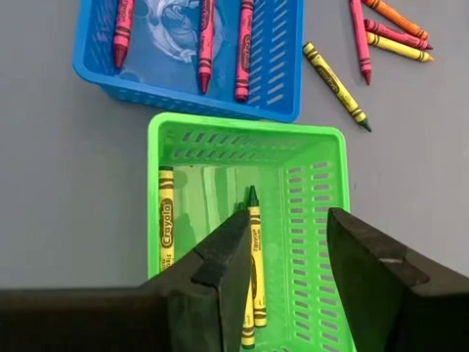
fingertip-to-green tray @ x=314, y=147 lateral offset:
2.5 centimeters right.
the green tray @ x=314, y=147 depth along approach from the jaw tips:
9.6 centimeters.
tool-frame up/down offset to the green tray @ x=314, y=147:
0.2 centimeters up.
